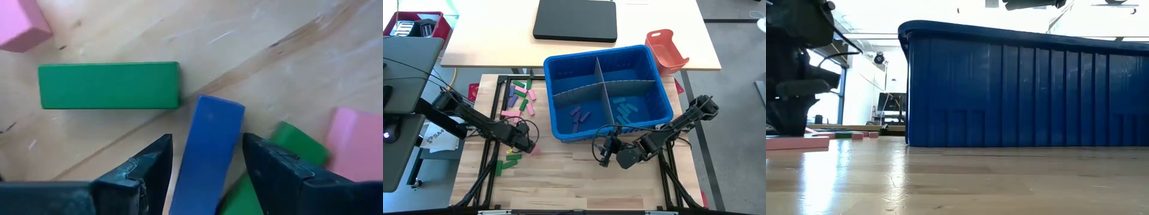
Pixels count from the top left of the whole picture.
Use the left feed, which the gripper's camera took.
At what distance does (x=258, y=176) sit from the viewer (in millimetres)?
85

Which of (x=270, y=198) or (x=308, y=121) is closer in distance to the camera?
(x=270, y=198)

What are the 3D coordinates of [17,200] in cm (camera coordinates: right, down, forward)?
(-3.2, 1.7, 3.6)

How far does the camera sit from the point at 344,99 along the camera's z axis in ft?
0.350

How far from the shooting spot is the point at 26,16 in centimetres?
9.8

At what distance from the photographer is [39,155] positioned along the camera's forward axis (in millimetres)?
119

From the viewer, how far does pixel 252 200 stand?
10.5 cm

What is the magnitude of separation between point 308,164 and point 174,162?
0.230 ft

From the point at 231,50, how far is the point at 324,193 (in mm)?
80

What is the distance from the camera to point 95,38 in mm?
109

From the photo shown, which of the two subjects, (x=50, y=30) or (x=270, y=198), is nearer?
(x=270, y=198)

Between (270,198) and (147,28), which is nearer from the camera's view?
(270,198)

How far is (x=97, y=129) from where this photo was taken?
0.115 meters

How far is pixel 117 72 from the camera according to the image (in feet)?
0.314

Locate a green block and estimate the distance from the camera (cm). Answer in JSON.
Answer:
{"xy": [297, 143], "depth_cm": 9.7}

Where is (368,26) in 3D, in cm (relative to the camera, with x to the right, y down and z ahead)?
(9.3, -4.4, 10.1)

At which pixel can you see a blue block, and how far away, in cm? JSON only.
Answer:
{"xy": [206, 148], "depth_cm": 9.5}

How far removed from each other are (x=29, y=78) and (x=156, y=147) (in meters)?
0.093

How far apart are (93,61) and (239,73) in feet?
0.272
